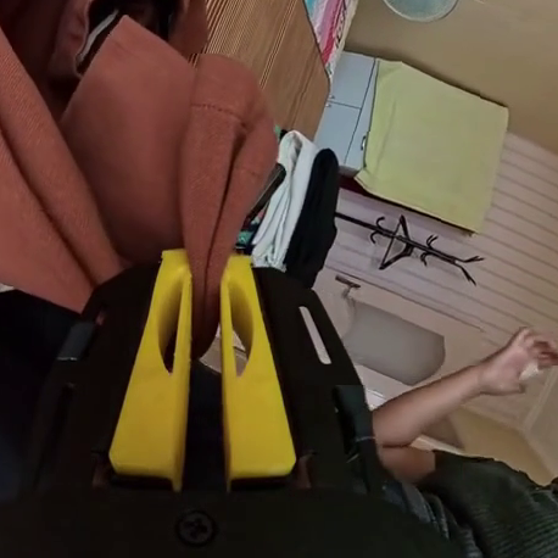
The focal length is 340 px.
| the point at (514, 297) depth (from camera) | 8 feet |
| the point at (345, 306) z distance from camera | 9 feet |
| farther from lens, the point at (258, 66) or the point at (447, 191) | the point at (447, 191) |
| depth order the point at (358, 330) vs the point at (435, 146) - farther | the point at (358, 330) |
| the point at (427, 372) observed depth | 9 feet |
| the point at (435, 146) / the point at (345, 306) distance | 5 feet |
